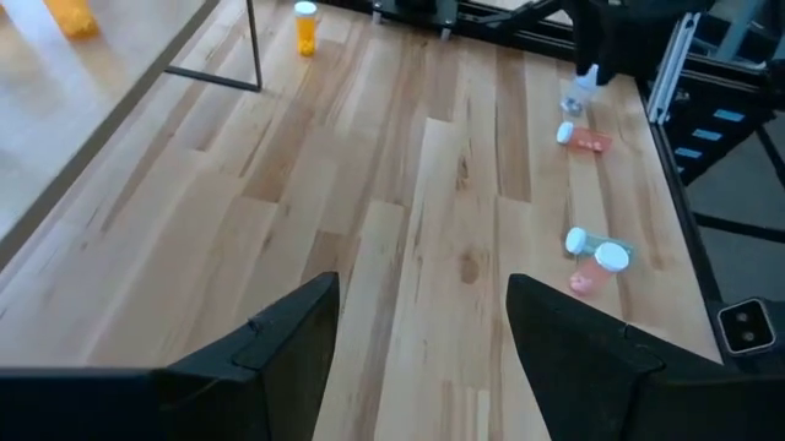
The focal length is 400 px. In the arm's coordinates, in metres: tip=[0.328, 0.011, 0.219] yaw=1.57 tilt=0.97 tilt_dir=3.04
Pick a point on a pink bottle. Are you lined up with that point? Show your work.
Pink bottle: pixel (597, 268)
Where the gripper would land if it went straight down: (364, 427)
Error right in the image: about 0.200 m
Error up in the image: about 0.124 m
Image right, in the arm's axes = (cos(yaw), sin(yaw)) = (cos(1.57), sin(1.57)) = (0.001, 1.000)
Image up, in the arm's axes = (-sin(yaw), cos(yaw)) = (-1.000, 0.001)
Move = error right * image right + error up * image up = 0.200 * (0.001, 1.000) + 0.124 * (-1.000, 0.001) = (-0.124, 0.200) m
New position = tip + move = (0.328, 0.011) + (-0.124, 0.200) = (0.204, 0.211) m
Length of the move = sqrt((-0.124)^2 + 0.200^2) = 0.235 m
Lined up (within 0.02 m)? 0.235 >= 0.02, so no
